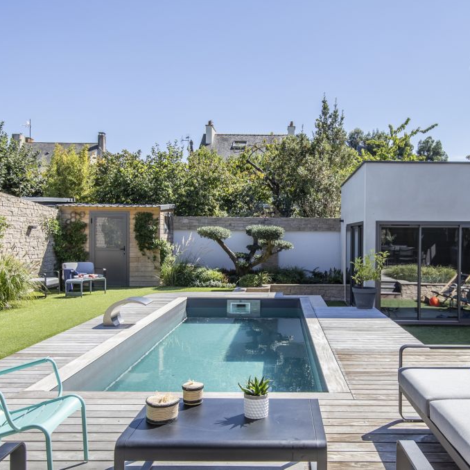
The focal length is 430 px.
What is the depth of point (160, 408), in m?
2.596
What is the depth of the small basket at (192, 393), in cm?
285.5
